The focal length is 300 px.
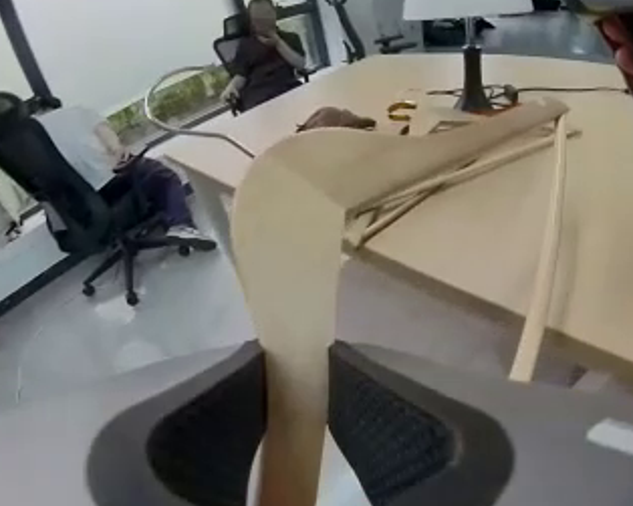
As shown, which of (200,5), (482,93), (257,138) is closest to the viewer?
(482,93)

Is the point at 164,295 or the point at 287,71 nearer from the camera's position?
the point at 164,295

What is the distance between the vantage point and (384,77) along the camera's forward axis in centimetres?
83.2

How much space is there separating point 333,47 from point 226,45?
1444 millimetres

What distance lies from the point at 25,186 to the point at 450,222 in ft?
5.385

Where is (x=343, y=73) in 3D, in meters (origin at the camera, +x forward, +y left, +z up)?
(0.974, -0.109, 0.643)

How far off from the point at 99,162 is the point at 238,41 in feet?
4.253

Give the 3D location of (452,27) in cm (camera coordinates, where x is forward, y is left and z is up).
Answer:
(279.6, -166.4, 254.5)

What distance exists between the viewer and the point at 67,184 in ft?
3.322

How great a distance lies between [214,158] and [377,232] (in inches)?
17.33

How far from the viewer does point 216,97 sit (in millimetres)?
2232

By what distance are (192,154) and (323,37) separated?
2.889 meters

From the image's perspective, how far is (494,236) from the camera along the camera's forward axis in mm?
303

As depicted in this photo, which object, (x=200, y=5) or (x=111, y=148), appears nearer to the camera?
(x=111, y=148)

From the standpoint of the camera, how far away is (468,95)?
48.2 cm

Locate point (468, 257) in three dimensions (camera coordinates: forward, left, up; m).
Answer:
(0.294, -0.152, -0.008)

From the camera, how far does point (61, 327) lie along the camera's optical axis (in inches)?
52.64

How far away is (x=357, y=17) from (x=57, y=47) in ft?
8.060

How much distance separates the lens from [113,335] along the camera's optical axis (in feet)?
4.160

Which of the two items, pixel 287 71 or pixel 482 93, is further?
pixel 287 71

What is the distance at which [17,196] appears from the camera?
1.457 metres

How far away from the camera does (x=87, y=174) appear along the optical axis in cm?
115.8

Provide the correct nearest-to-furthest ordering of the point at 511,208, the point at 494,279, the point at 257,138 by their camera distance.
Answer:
the point at 494,279, the point at 511,208, the point at 257,138
